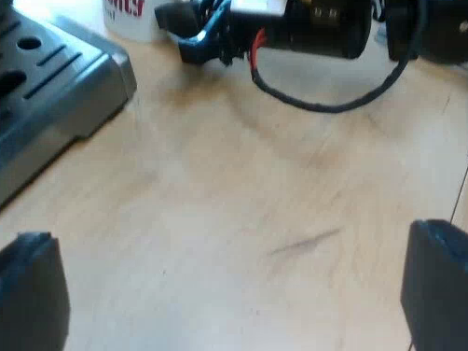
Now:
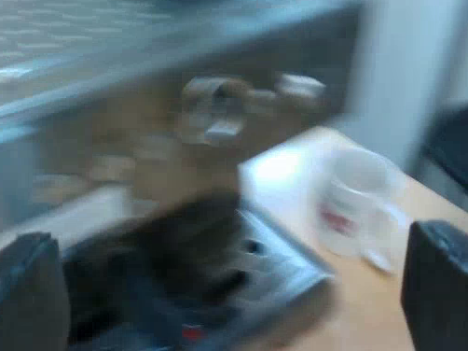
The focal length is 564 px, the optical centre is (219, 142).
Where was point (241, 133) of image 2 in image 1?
out of view
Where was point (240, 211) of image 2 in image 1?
[1, 6]
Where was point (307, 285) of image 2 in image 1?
[94, 70]
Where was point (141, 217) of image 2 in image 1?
out of view
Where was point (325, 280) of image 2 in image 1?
[115, 61]
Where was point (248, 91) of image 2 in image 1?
out of view
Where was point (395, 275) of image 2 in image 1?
hidden
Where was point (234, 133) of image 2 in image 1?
out of view
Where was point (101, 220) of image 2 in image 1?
out of view
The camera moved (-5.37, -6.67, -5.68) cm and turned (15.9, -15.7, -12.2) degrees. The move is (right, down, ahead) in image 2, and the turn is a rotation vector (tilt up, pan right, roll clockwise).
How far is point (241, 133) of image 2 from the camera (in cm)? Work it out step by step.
Match in image 1: out of view, so can't triangulate
Depth ≈ 35.0 cm
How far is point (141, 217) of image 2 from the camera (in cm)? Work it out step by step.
Match in image 1: out of view, so can't triangulate
Depth ≈ 31.9 cm
